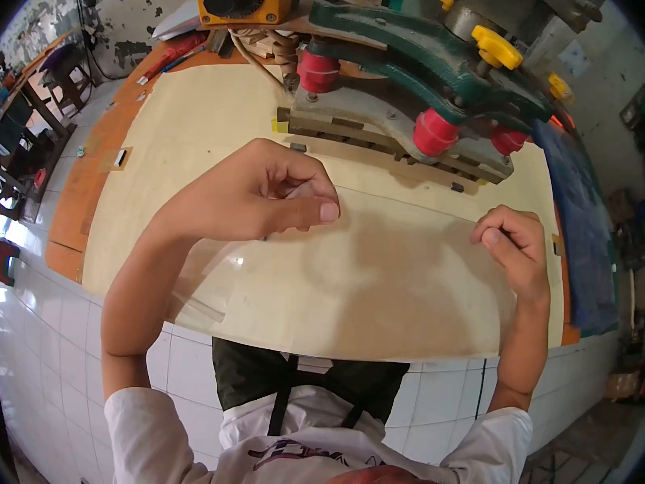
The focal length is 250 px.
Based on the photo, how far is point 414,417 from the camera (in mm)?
1022

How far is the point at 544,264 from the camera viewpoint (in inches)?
6.83

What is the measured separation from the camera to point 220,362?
488 millimetres

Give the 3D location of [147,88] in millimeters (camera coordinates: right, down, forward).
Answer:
(-380, -339, 366)

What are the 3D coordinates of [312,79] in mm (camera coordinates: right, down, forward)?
(-9, -146, 190)

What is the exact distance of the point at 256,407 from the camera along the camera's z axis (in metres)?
0.416

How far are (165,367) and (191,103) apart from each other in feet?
3.971

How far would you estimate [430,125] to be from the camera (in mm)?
174

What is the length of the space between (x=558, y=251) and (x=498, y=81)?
46.6cm

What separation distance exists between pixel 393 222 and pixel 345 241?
0.245ft

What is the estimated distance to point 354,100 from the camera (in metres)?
0.215

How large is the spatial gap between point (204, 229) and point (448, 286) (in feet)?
1.016

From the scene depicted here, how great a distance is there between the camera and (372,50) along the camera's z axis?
0.501 ft

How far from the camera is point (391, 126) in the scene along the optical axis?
0.694 ft

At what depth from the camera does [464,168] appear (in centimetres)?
24.9

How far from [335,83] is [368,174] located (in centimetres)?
15.3

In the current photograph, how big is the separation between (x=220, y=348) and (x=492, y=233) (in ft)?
1.835

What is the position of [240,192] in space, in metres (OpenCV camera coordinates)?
(-0.051, -0.031, 0.149)
